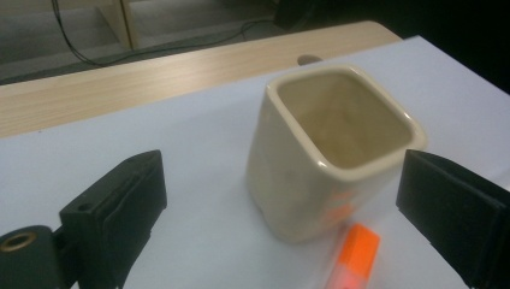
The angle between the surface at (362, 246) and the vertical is 87 degrees.
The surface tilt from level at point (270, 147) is 90 degrees.
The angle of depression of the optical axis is 51 degrees.
